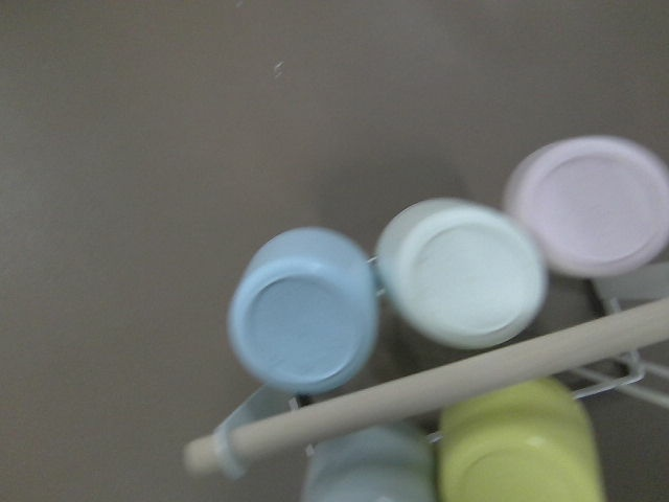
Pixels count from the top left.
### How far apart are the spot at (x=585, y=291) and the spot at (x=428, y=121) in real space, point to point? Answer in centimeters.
16.5 cm

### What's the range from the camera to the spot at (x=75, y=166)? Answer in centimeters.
36.5 cm

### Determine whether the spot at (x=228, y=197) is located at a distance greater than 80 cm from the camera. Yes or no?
no

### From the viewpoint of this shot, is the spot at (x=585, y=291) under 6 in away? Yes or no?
no

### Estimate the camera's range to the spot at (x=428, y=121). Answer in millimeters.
358 mm

